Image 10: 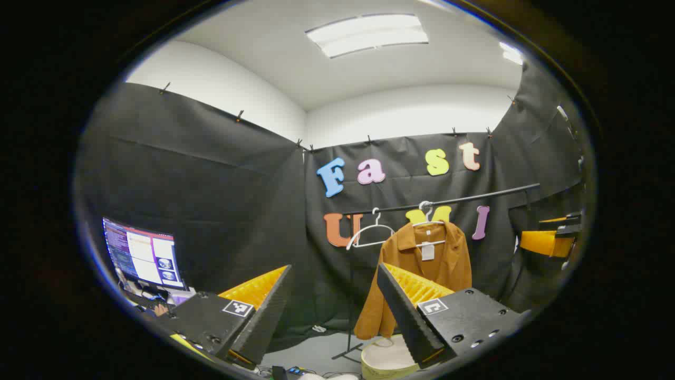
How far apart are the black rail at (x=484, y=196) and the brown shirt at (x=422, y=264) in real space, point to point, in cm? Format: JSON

{"result_cm": 36.2}

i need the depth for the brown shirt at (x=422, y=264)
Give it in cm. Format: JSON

{"result_cm": 54.3}

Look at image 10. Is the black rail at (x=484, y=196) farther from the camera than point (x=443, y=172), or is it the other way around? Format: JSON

{"result": "point (x=443, y=172)"}

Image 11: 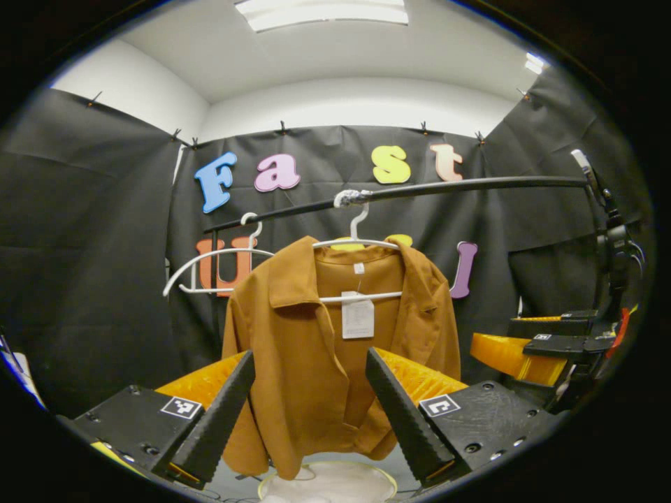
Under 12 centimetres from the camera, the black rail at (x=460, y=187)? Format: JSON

{"result": false}

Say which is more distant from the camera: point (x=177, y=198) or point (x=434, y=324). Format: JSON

{"result": "point (x=177, y=198)"}

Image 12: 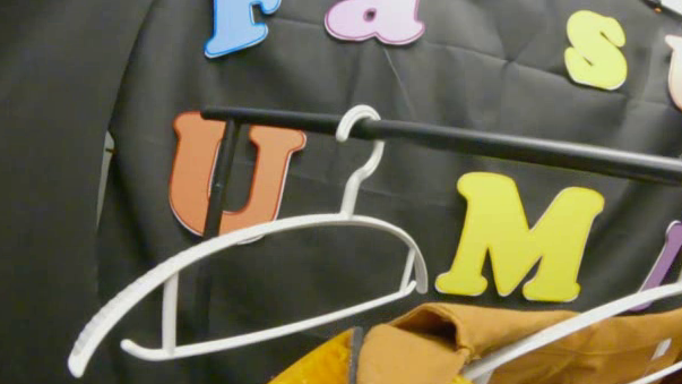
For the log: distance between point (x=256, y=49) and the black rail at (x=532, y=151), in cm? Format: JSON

{"result_cm": 70.1}

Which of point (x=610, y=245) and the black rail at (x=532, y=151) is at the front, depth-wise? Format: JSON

{"result": "black rail at (x=532, y=151)"}

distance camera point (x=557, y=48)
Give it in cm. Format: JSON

{"result_cm": 64.9}

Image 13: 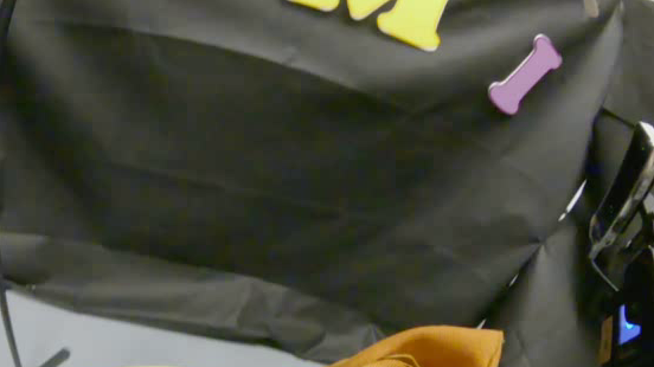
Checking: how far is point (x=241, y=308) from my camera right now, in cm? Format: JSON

{"result_cm": 96.7}

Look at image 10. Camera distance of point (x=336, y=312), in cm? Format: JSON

{"result_cm": 110.5}

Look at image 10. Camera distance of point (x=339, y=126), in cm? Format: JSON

{"result_cm": 201.4}

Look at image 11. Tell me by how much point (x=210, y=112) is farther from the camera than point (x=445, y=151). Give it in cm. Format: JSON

{"result_cm": 67.2}

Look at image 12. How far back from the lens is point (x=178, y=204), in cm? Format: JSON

{"result_cm": 75.3}

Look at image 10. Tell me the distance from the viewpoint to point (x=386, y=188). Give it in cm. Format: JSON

{"result_cm": 122.4}

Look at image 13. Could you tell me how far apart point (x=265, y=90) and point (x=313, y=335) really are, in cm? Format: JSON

{"result_cm": 75.1}

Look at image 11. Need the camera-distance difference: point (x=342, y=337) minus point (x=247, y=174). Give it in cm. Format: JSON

{"result_cm": -63.1}

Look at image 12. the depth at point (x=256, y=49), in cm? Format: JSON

{"result_cm": 72.9}

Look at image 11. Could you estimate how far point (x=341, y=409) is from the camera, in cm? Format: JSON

{"result_cm": 28.3}

